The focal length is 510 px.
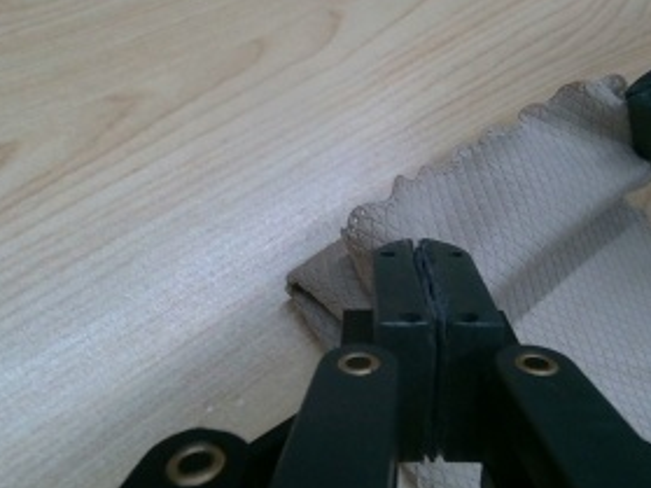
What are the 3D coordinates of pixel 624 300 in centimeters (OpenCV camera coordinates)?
(9.6, 1.8, 15.4)

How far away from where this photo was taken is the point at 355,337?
0.280ft

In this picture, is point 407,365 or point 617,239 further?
point 617,239

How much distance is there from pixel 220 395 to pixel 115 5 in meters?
0.13

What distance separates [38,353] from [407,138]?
0.12 m

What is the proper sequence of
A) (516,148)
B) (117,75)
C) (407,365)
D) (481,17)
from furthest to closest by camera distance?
(481,17) > (117,75) > (516,148) > (407,365)

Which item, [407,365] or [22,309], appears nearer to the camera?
[407,365]

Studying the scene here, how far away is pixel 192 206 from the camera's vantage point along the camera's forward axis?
0.482ft

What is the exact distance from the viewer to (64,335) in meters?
0.13

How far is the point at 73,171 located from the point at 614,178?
0.15 meters

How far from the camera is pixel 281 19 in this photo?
0.19 meters

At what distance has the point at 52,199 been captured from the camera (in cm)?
14.2

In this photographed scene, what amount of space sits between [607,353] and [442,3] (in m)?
0.15

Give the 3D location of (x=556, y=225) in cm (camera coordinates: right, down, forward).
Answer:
(5.9, -0.5, 12.4)

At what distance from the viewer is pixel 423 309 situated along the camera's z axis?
3.17 inches

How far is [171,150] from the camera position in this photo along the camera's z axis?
0.15 meters

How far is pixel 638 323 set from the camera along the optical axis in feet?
0.49

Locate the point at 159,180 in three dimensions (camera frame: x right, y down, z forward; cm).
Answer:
(-4.7, -1.8, 14.9)

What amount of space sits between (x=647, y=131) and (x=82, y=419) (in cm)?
16.2

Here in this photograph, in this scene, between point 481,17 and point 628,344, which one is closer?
point 628,344

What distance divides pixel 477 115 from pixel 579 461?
150 millimetres

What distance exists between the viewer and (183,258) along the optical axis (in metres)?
0.14

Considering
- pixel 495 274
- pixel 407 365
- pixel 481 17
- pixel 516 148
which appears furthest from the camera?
pixel 481 17
